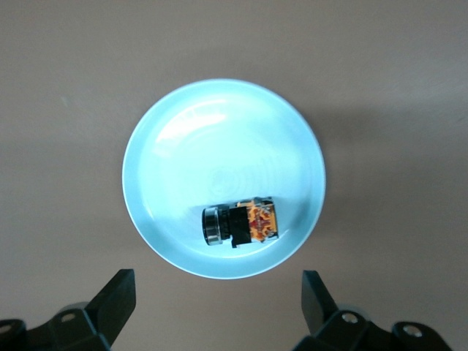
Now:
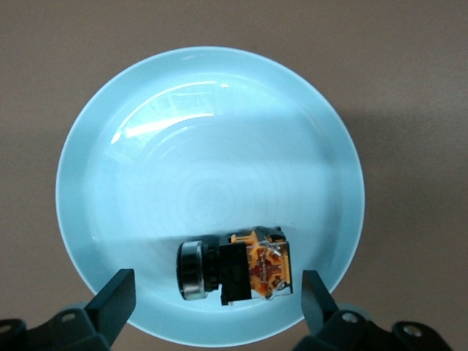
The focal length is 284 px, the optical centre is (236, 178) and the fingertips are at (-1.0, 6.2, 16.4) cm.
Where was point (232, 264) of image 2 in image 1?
[237, 219]
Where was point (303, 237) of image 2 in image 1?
[287, 203]
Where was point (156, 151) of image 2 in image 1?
[185, 148]
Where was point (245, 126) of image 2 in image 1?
[244, 129]
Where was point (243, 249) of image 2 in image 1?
[244, 210]
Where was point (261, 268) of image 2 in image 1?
[257, 222]
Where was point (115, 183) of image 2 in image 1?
[159, 171]
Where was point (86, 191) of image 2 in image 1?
[141, 178]
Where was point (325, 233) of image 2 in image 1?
[301, 200]
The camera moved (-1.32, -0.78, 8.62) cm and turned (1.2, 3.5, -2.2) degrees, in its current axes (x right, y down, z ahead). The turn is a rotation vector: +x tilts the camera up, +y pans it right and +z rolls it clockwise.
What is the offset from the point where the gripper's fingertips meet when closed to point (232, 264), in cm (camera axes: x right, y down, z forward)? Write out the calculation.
In image 1: (237, 219)
Lens distortion: small
Corrected for the turn = (237, 219) rotated by (-1.2, -3.5, 2.2) degrees = (218, 225)
Shift in y = 225 - 264 = -39 px
Pixels from centre = 225 - 178 = 47 px
Depth = (focal length * move down - pixels from centre * move ahead) / shift = (284 * (-0.78) - 47 * 8.62) / (-39) = (-221.52 - 405.14) / (-39) = -626.66 / (-39) = 16.1 cm
Right of the camera = (x - centre x) * depth / focal length = (232 - 236) * 16.1 / 284 = -0.2 cm
Down from the camera = (y - centre y) * depth / focal length = (264 - 178) * 16.1 / 284 = 4.9 cm
Offset = (right, down, depth) - fingertips = (-0.2, 4.9, 16.1) - (-1.0, 6.2, 16.4) = (0.8, -1.3, -0.3) cm
Would closing now pinch that exact spot? maybe
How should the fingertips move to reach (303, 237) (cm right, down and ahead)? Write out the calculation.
In image 1: (287, 203)
Lens distortion: small
Corrected for the turn = (287, 203) rotated by (-1.2, -3.5, 2.2) degrees = (268, 210)
Shift in x = 268 - 303 = -35 px
Pixels from centre = 268 - 236 = 32 px
Depth = (focal length * move right - pixels from centre * move ahead) / shift = (284 * (-1.32) - 32 * 8.62) / (-35) = (-374.88 - 275.84) / (-35) = -650.72 / (-35) = 18.6 cm
Right of the camera = (x - centre x) * depth / focal length = (303 - 236) * 18.6 / 284 = 4.4 cm
Down from the camera = (y - centre y) * depth / focal length = (237 - 178) * 18.6 / 284 = 3.9 cm
Offset = (right, down, depth) - fingertips = (4.4, 3.9, 18.6) - (-1.0, 6.2, 16.4) = (5.4, -2.3, 2.2) cm
Would closing now pinch that exact spot? no
